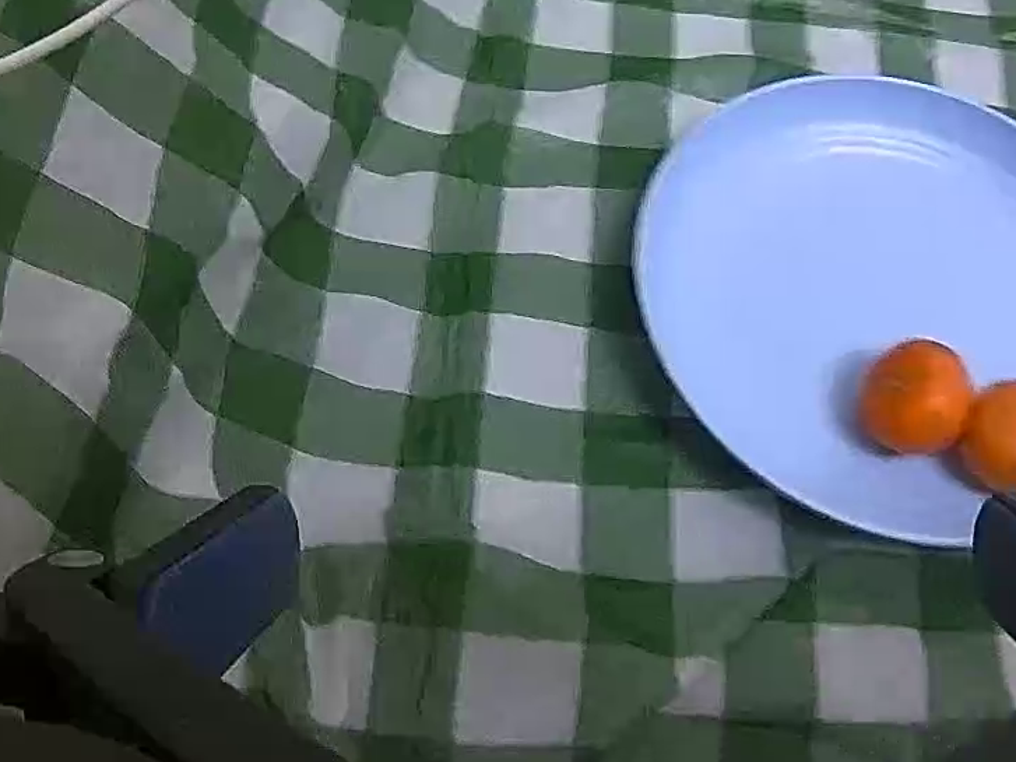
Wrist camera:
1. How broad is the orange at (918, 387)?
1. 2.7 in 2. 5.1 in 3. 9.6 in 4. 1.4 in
4
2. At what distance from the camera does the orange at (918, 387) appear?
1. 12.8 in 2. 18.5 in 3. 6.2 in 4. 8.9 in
1
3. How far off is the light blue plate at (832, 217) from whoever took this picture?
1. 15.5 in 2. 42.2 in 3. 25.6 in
1
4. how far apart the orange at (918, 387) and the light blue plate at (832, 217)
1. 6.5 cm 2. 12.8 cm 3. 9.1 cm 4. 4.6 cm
3
